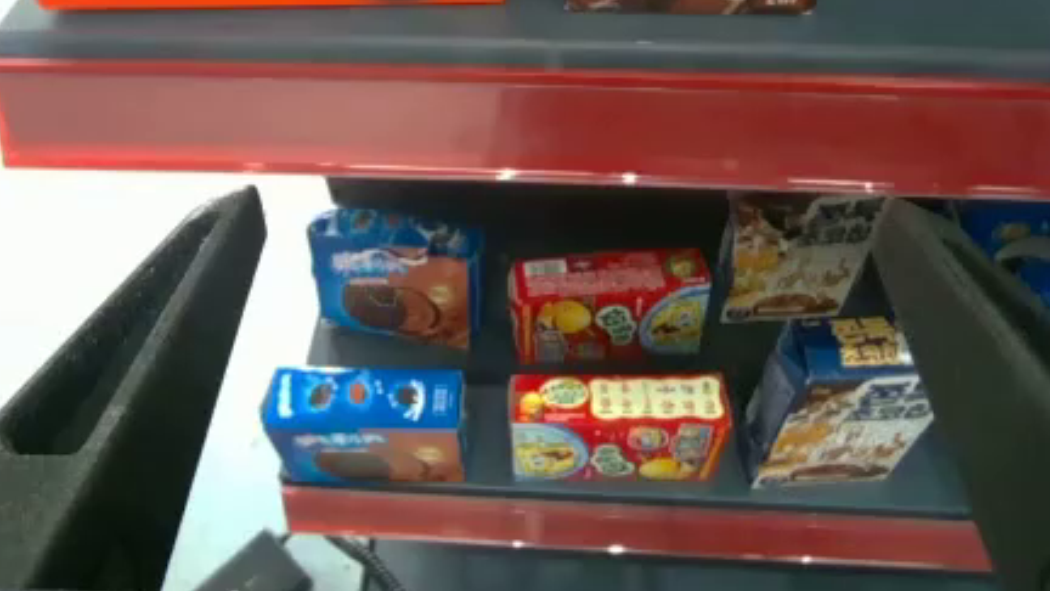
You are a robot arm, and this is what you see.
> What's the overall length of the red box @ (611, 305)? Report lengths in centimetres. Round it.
15 cm.
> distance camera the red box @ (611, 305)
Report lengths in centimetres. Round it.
It's 62 cm away.
